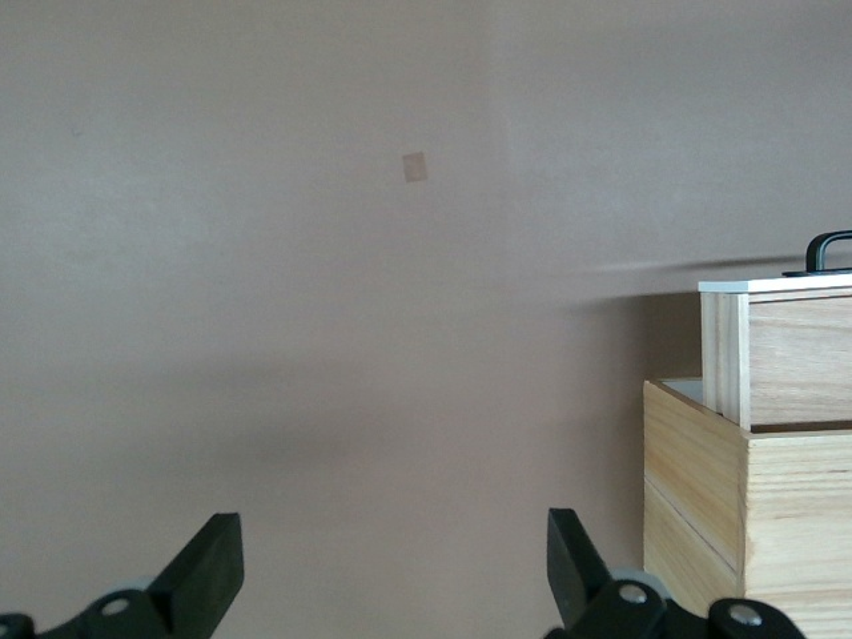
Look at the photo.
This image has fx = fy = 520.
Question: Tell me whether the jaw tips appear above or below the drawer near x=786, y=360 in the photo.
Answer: below

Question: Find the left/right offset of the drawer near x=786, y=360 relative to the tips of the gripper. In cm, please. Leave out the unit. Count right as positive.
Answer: 30.4

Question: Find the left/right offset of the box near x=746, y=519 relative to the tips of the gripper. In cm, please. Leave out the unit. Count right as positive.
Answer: 25.0

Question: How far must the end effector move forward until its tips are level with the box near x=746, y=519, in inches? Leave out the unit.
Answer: 8.5

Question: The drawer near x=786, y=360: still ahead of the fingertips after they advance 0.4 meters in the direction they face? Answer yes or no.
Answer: no

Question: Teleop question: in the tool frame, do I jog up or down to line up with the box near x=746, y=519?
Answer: down

